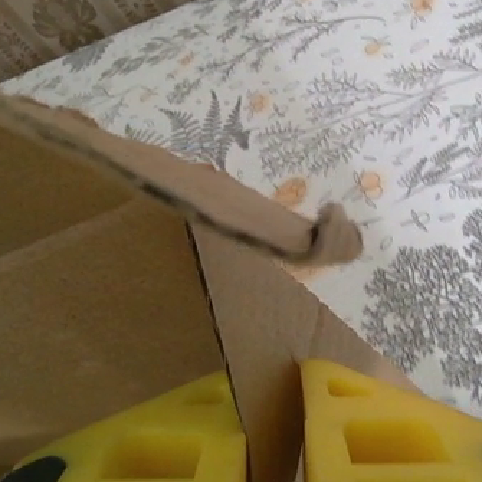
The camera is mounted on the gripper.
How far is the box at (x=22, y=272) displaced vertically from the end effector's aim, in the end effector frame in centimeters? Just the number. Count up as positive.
1.7
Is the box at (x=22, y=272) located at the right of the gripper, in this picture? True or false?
False.
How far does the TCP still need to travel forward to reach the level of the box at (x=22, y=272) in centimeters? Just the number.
1.1
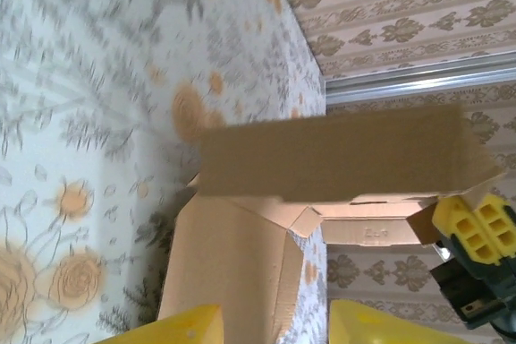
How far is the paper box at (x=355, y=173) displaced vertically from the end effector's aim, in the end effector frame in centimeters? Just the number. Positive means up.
0.7
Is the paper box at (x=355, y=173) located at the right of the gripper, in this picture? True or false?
True.
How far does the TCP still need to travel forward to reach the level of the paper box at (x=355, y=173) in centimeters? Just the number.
8.4
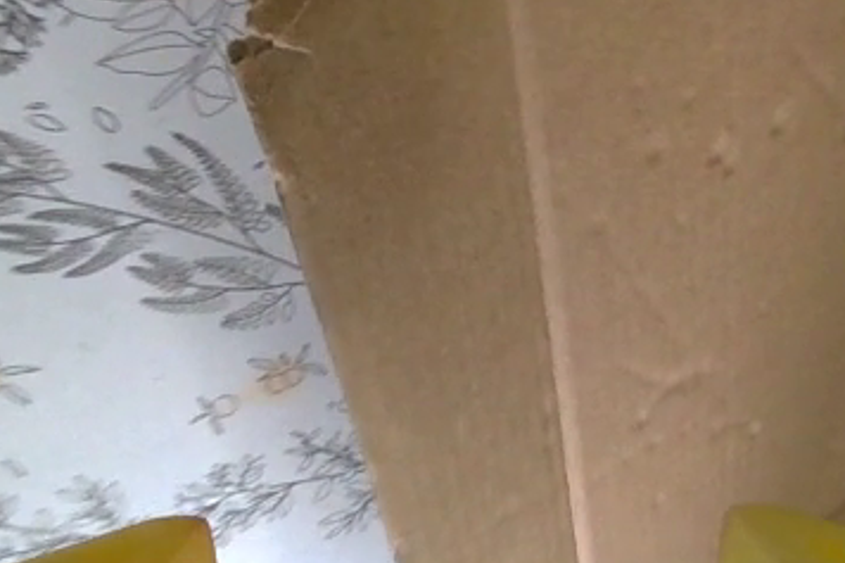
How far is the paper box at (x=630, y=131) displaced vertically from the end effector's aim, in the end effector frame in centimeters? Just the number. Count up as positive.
2.1
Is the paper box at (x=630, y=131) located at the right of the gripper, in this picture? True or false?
True.
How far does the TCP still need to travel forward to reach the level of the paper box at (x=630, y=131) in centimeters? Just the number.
6.7
